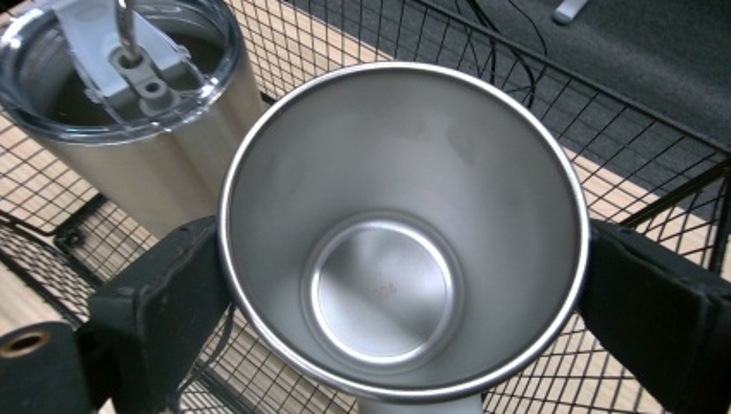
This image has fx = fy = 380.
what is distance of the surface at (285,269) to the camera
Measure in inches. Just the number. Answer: 4.5
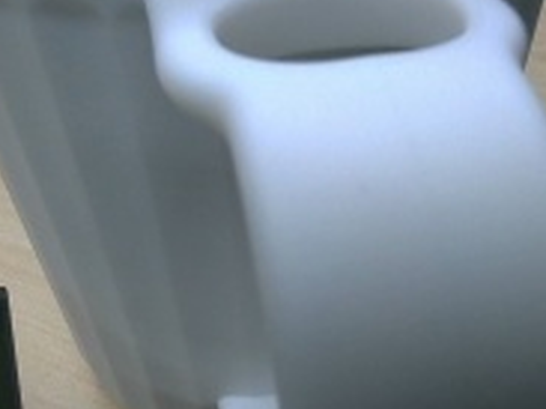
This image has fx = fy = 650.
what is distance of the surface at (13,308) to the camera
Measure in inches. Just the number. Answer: 5.9
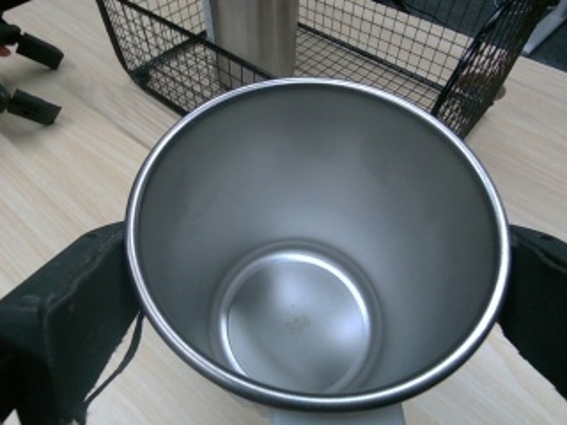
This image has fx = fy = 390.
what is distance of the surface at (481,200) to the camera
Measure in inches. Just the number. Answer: 3.6
